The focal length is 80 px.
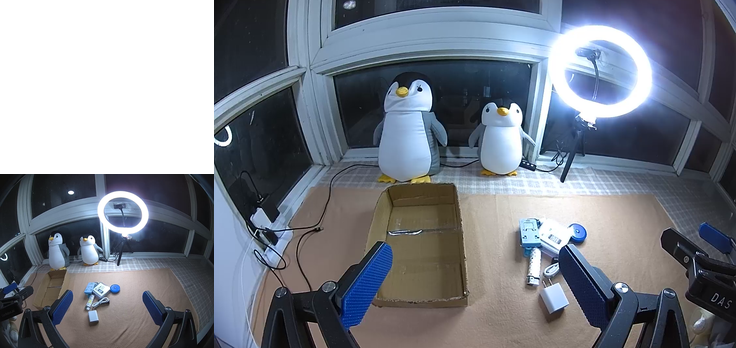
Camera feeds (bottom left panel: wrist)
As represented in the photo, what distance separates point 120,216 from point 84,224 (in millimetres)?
256

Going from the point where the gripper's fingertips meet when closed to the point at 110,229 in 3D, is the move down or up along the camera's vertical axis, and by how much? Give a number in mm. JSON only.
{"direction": "up", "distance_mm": 259}

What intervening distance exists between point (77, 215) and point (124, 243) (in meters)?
0.356

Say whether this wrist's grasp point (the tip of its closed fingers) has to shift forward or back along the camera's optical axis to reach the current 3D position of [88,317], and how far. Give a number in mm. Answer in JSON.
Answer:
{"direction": "forward", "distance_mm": 144}

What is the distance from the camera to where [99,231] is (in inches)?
22.05

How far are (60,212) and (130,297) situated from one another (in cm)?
66.6

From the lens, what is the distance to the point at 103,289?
1.249 feet

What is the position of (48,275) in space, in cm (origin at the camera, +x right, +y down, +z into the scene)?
(-39.9, 5.5, 46.0)

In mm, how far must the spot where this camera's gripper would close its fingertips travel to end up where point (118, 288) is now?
278

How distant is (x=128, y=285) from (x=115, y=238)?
34.6 centimetres

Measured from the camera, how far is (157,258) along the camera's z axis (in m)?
0.617

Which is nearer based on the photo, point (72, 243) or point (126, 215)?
point (126, 215)

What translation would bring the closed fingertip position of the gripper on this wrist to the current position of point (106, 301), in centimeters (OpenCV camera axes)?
(-0.3, 11.3, 20.4)

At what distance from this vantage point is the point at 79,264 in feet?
1.985

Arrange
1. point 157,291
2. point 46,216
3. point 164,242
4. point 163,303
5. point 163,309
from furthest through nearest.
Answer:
point 164,242, point 46,216, point 157,291, point 163,303, point 163,309

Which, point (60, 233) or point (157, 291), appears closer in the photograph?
point (157, 291)

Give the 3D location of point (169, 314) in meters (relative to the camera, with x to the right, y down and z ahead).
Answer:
(0.059, 0.045, 0.052)

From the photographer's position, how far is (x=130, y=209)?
0.401m

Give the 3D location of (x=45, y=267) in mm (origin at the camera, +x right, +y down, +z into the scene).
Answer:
(-578, 7, 609)

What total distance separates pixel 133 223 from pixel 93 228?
0.287 metres

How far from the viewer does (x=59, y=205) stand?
14.73 inches

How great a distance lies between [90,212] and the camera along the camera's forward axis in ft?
1.380

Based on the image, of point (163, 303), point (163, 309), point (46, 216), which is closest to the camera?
point (163, 309)

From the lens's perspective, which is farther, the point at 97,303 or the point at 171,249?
the point at 171,249

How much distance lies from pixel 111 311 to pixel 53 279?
432 millimetres

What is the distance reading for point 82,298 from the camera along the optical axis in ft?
1.213

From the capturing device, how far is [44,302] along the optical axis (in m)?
0.327
